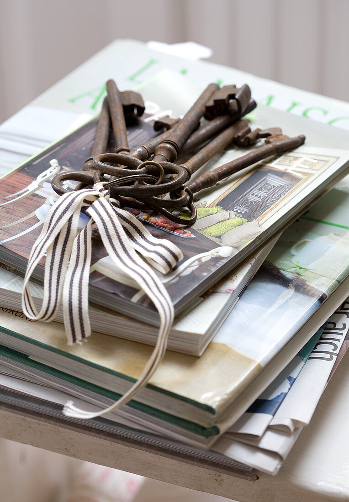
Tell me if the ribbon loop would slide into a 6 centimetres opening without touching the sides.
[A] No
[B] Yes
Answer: A
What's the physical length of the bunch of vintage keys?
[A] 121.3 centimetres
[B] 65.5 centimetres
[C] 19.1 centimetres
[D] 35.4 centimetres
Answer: C
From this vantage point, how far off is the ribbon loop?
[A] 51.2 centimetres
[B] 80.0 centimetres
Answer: A
